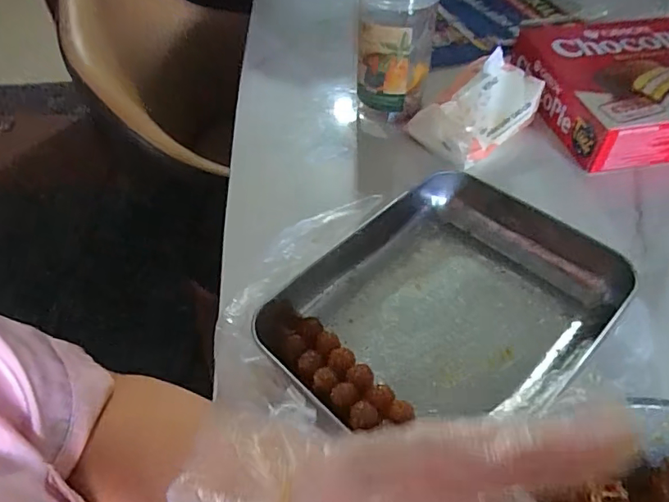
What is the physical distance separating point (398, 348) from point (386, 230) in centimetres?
10.5

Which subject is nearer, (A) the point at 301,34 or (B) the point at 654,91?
(B) the point at 654,91

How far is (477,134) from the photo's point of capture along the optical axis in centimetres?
52.9

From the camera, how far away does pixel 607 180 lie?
549mm

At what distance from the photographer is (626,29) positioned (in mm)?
633

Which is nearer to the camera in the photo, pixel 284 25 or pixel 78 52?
pixel 78 52

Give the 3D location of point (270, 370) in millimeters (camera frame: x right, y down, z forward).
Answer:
(-44, 83, 356)

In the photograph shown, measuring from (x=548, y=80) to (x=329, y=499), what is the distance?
1.796 ft

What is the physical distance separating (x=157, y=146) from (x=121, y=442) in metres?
0.395

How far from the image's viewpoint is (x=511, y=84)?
575 millimetres

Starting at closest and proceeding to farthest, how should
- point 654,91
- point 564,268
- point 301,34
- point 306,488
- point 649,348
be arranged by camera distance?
1. point 306,488
2. point 649,348
3. point 564,268
4. point 654,91
5. point 301,34

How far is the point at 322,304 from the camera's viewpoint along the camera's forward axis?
16.38 inches

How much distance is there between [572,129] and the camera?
1.827 ft

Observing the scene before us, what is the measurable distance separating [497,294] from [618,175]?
229 mm

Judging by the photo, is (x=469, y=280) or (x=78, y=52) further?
(x=78, y=52)

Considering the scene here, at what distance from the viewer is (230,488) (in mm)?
218

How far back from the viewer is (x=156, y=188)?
634mm

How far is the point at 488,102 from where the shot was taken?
1.801 ft

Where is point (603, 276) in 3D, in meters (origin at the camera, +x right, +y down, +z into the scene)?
(0.216, 0.021, 0.411)

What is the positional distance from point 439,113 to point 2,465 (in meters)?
0.478

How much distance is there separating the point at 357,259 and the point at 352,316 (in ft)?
0.158

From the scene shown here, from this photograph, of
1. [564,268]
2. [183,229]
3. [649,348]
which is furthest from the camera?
[183,229]

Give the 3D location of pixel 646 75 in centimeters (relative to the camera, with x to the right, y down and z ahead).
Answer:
(34.5, -19.4, 56.5)
